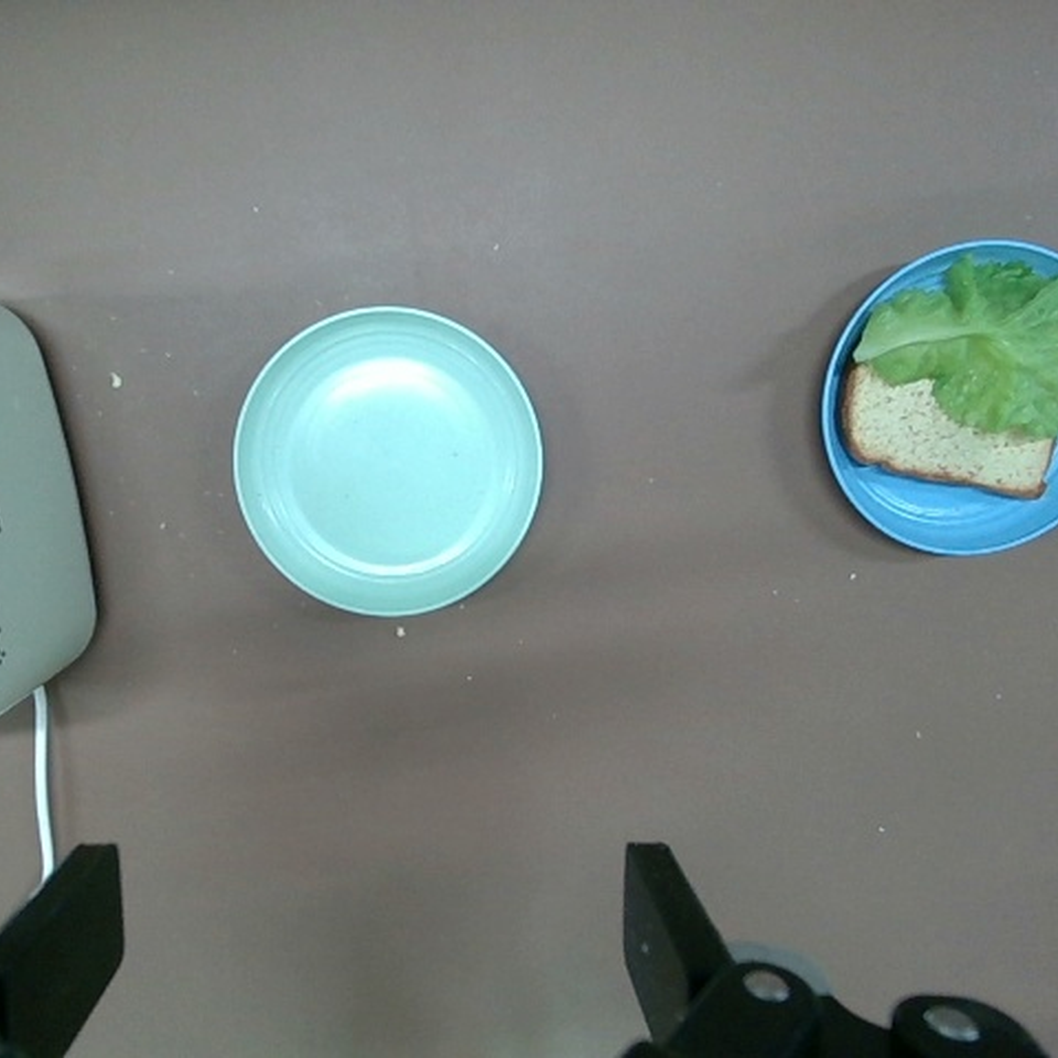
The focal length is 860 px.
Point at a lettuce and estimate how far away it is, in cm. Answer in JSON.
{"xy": [1019, 347], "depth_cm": 51.9}
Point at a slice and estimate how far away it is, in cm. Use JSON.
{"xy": [900, 430], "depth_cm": 54.6}
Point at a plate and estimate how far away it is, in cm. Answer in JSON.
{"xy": [386, 452], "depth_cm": 56.2}
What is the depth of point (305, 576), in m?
0.566
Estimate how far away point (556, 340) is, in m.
0.555
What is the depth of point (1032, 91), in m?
0.528
